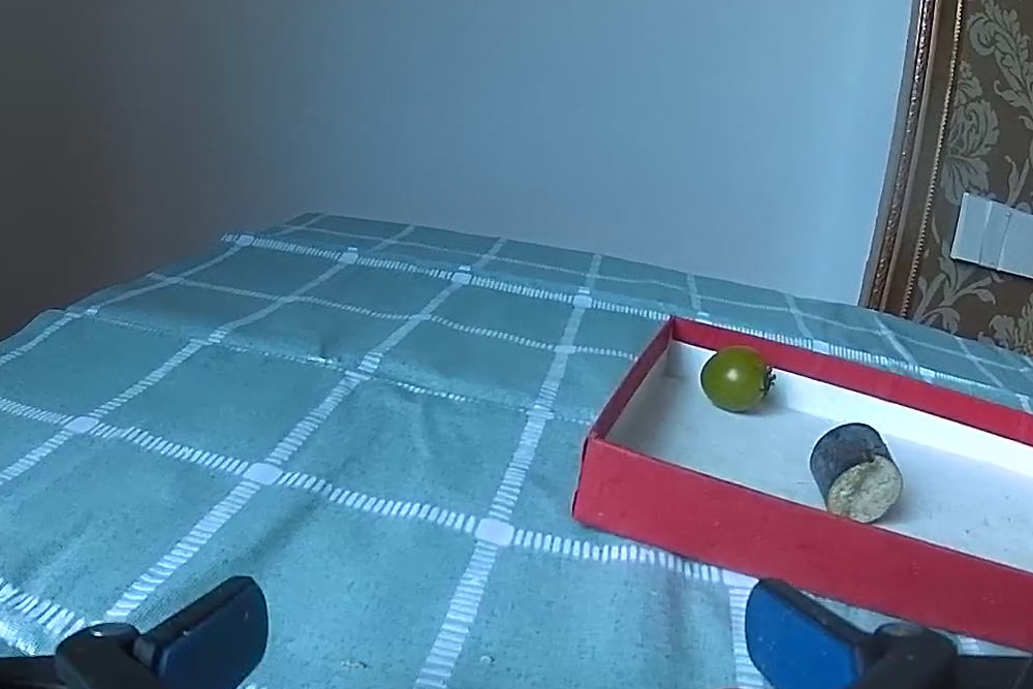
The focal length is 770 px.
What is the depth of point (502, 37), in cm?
82.0
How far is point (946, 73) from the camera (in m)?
0.784
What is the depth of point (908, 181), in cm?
83.2
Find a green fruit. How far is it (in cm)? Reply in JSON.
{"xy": [739, 380], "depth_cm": 38.1}
